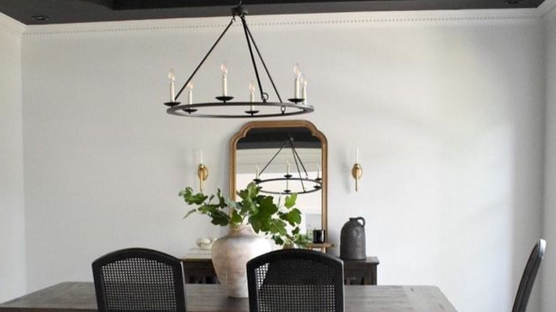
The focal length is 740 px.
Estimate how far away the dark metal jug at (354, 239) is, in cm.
539.8
